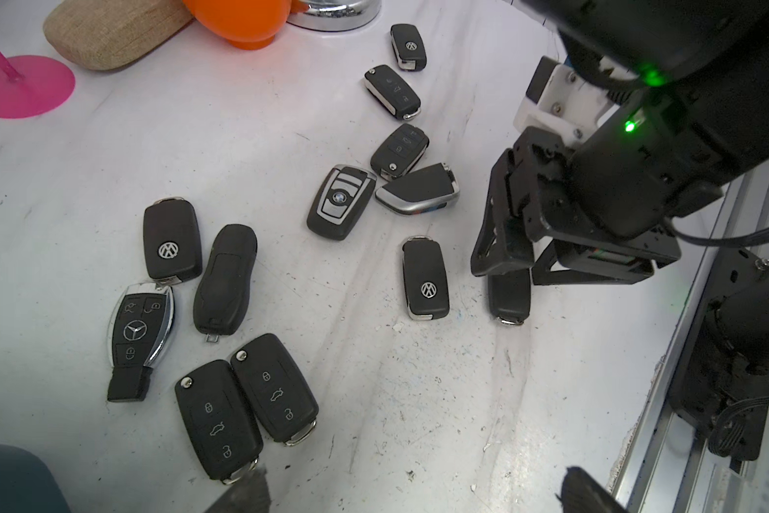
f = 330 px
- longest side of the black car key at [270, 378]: 0.07 m
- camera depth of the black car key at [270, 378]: 0.21 m
